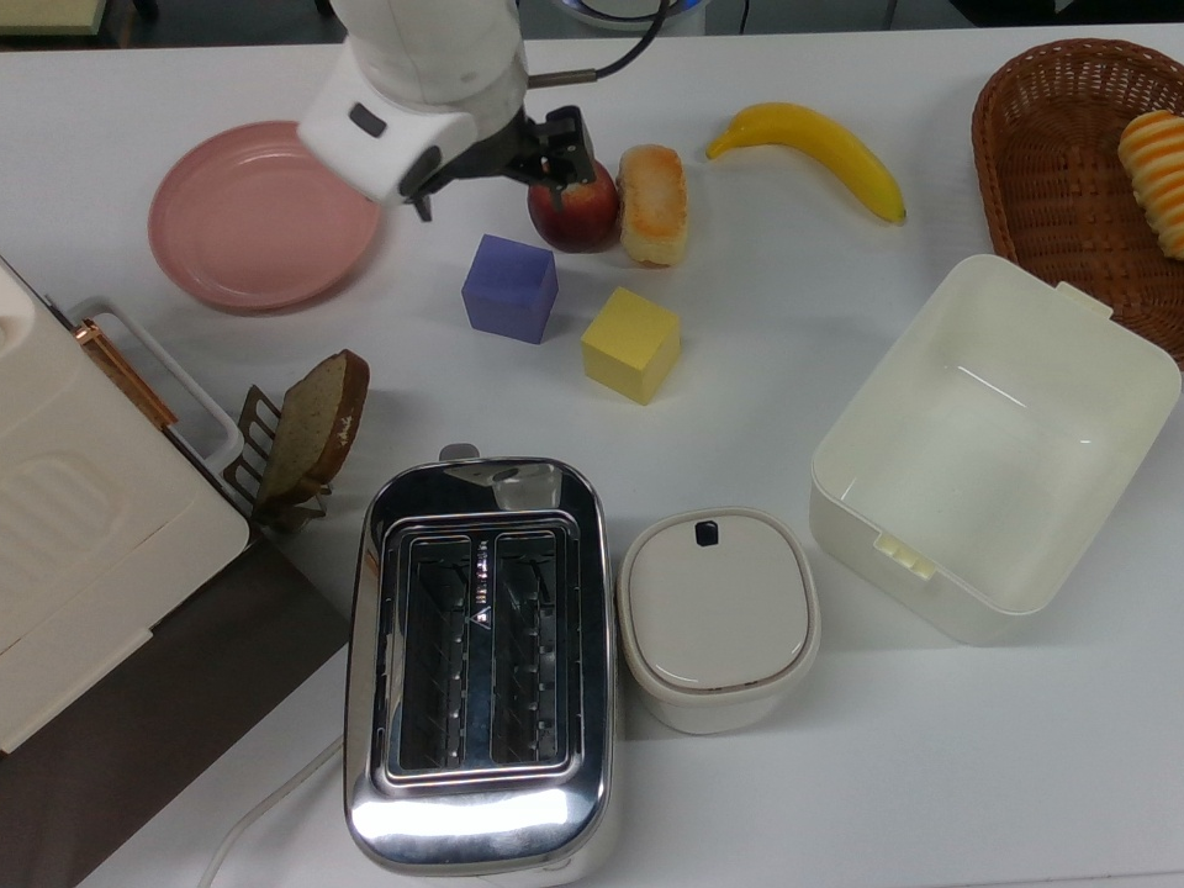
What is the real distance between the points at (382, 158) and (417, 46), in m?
0.08
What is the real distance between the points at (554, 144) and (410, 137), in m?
0.14
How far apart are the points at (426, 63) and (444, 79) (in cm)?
1.9
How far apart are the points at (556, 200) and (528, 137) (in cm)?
9.0
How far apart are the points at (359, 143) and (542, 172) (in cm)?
16.6
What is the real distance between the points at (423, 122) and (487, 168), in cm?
8.8
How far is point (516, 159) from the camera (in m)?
0.71
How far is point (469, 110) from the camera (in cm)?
58.1
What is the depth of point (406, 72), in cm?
54.6
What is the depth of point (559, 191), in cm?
77.1
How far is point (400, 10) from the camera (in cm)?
48.9
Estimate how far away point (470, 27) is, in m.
0.52
